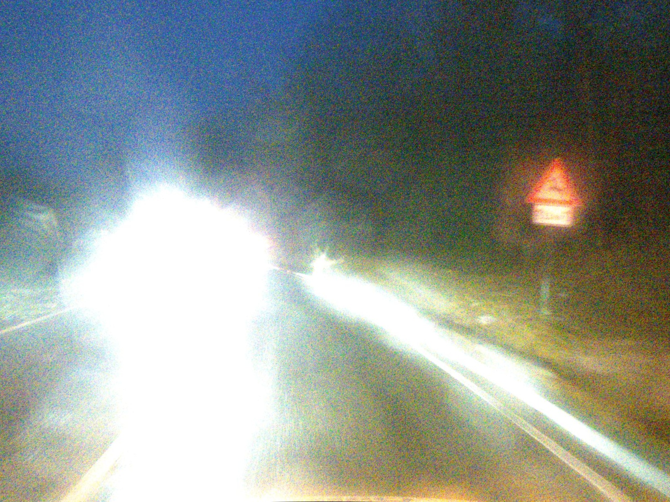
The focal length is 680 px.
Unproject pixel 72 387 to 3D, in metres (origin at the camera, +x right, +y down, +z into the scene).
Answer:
(-2.98, 1.47, 7.65)

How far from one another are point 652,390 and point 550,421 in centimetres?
208

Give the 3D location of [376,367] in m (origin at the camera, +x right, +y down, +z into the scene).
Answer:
(0.56, 1.49, 9.14)

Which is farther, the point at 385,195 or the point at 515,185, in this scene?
the point at 385,195

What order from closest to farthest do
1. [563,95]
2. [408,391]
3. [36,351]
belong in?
[408,391] < [36,351] < [563,95]

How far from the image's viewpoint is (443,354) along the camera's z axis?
34.3ft

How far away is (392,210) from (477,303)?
18.1 m

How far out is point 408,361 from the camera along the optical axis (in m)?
9.71

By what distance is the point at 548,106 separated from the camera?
18204 millimetres

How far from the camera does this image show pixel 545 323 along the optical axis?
12881 mm

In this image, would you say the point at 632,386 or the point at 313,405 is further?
the point at 632,386

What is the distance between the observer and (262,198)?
243ft

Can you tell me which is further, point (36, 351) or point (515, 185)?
point (515, 185)

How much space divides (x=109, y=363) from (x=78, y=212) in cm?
7528

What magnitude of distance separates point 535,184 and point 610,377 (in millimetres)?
3758

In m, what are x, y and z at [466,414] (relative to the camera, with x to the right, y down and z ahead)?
(1.29, 1.53, 6.66)

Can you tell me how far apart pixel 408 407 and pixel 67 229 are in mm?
79037

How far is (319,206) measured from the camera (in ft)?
176

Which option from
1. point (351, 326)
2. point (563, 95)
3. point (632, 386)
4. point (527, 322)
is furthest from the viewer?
point (563, 95)

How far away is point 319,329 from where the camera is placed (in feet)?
43.8

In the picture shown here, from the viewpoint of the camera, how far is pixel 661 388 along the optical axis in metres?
7.93

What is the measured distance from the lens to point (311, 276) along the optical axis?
108 feet

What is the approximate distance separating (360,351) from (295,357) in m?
1.24
